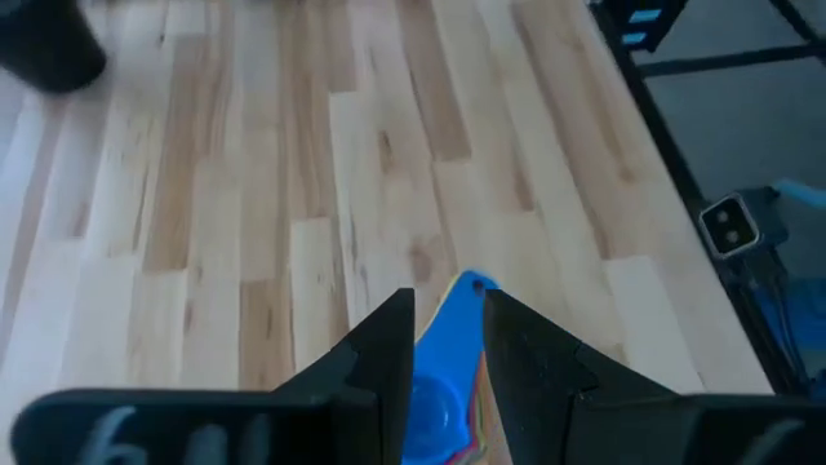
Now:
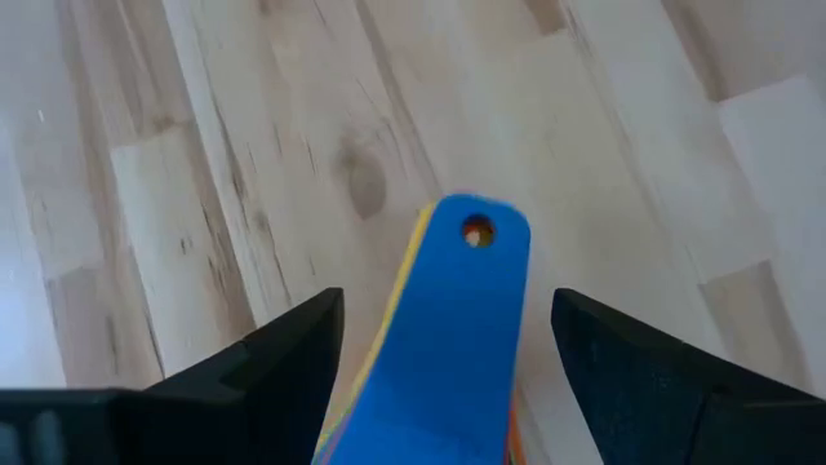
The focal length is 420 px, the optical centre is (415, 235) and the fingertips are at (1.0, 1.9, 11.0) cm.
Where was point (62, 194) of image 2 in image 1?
[260, 241]
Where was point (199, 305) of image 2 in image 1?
[320, 311]
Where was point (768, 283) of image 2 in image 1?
[620, 352]
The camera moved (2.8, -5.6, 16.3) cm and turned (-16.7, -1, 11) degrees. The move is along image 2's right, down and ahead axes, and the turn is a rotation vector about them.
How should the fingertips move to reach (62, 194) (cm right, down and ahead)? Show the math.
Match in image 1: (260, 241)
Lens distortion: small
Corrected for the turn = (260, 241) rotated by (16.7, 1, -11) degrees = (256, 147)
Disparity in x = 256 - 62 = 194 px
Pixels from centre = 256 - 415 = -159 px
Depth = (focal length * move right - pixels from centre * move ahead) / disparity = (420 * 2.8 - (-159) * 16.3) / 194 = (1176 - (-2591.7)) / 194 = 3767.7 / 194 = 19.4 cm
Right of the camera: about -16.6 cm
Down from the camera: about -1.9 cm
From the fingertips = (right, down, depth) - fingertips = (-16.6, -1.9, 19.4) - (1.0, 1.9, 11.0) = (-17.6, -3.8, 8.4) cm
Would closing now pinch that exact spot? no
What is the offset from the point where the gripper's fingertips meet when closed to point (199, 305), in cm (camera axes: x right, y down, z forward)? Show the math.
Match in image 1: (320, 311)
Lens distortion: small
Corrected for the turn = (320, 311) rotated by (16.7, 1, -11) degrees = (333, 204)
Disparity in x = 333 - 199 = 134 px
Pixels from centre = 333 - 415 = -82 px
Depth = (focal length * move right - pixels from centre * move ahead) / disparity = (420 * 2.8 - (-82) * 16.3) / 134 = (1176 - (-1336.6)) / 134 = 2512.6 / 134 = 18.8 cm
Right of the camera = (x - centre x) * depth / focal length = (199 - 415) * 18.8 / 420 = -9.7 cm
Down from the camera = (y - centre y) * depth / focal length = (305 - 235) * 18.8 / 420 = 3.1 cm
From the fingertips = (right, down, depth) - fingertips = (-9.7, 3.1, 18.8) - (1.0, 1.9, 11.0) = (-10.7, 1.2, 7.8) cm
Would closing now pinch that exact spot? no
